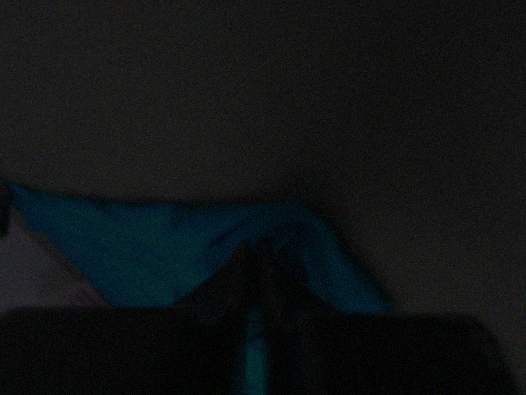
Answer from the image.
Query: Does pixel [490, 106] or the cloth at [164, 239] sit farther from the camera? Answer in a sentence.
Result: From the camera's viewpoint, the farther of pixel [490, 106] and the cloth at [164, 239] is the cloth at [164, 239].
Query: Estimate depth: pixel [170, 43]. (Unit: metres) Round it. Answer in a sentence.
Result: The depth of pixel [170, 43] is 0.14 m.
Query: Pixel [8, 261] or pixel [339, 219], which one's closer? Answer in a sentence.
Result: Of the two, pixel [339, 219] and pixel [8, 261], the one nearest the camera is pixel [339, 219].
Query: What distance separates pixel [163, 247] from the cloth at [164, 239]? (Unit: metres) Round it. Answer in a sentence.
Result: Between pixel [163, 247] and the cloth at [164, 239], the distance is 0.02 m.
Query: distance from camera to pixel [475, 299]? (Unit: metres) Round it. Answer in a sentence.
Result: Looking through the camera, pixel [475, 299] is about 0.13 m away.
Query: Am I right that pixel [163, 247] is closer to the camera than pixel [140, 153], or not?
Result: No.
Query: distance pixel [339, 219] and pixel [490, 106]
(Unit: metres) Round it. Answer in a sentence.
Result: distance from pixel [339, 219] to pixel [490, 106] is roughly 0.08 m
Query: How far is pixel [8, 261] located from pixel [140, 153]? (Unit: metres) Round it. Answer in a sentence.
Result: Measured point to point, pixel [8, 261] and pixel [140, 153] are 0.82 m apart.
